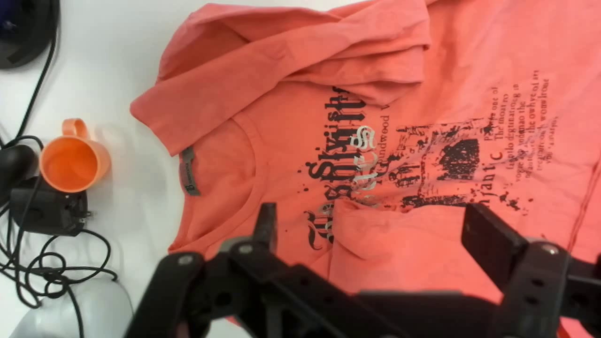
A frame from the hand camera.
Measured across, the orange cup comes to 61 mm.
The z-distance from the camera to the orange cup is 390 mm.
